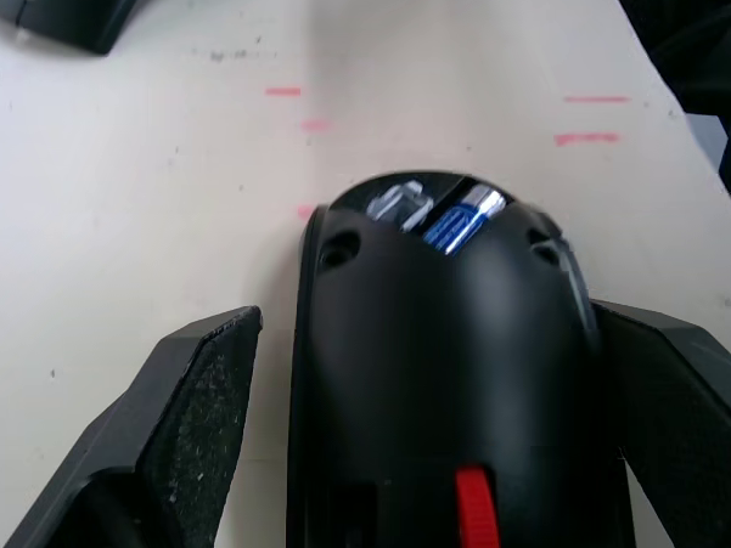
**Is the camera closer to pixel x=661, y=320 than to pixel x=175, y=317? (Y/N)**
Y

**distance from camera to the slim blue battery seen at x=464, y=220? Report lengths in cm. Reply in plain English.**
The slim blue battery seen at x=464, y=220 sits about 11 cm away.

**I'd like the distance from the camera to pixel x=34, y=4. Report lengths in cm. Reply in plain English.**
Approximately 17 cm.

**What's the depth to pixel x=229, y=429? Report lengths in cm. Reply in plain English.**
8 cm from the camera.

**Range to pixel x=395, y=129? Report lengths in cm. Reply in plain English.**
It's roughly 15 cm from the lens.

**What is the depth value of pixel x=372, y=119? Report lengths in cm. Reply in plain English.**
Somewhere near 16 cm.

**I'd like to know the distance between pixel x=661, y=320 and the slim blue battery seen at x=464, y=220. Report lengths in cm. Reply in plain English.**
Just about 4 cm.

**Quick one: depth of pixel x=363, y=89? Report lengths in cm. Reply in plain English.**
About 17 cm.

